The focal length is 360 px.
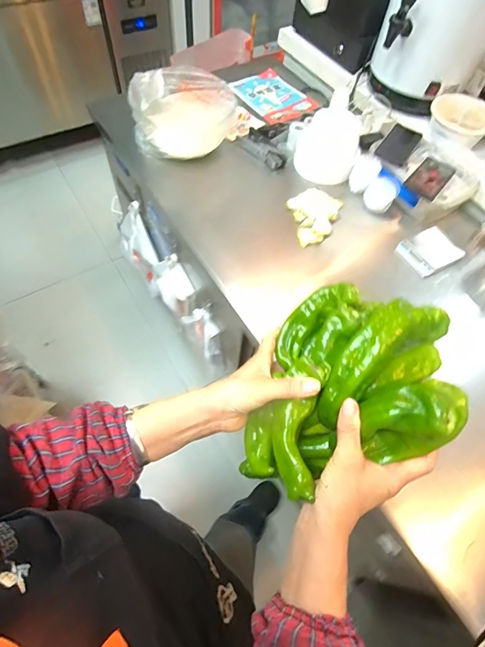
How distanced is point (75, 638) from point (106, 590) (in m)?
0.036

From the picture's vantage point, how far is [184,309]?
44.01 inches

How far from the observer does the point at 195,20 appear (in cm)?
203.5

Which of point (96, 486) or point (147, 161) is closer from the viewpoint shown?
point (96, 486)

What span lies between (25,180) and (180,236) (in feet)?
5.630

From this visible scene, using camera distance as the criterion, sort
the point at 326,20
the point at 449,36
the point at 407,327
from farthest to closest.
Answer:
the point at 326,20
the point at 449,36
the point at 407,327

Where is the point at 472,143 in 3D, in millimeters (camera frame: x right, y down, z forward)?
(604, -474, 959)

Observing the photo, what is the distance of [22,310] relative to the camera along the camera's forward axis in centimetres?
164.5

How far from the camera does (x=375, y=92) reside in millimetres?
1032

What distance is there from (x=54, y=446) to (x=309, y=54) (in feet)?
4.586

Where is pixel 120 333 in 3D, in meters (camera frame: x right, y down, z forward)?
(-0.578, 0.047, 1.731)

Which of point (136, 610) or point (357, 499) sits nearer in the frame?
point (136, 610)

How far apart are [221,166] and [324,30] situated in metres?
0.581

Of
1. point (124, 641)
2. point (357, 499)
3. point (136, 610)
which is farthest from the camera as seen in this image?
point (357, 499)

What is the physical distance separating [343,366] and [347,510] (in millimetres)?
137

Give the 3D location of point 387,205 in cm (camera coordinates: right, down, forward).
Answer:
(37.1, -30.2, 93.2)

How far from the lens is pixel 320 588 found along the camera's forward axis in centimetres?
31.0

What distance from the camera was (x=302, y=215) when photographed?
2.964 ft

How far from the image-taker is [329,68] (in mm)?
1183

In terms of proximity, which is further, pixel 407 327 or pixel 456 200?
pixel 456 200

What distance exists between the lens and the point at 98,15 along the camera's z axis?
67.49 inches

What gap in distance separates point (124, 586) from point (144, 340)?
1.515 meters

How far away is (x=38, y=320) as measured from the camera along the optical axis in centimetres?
163.4
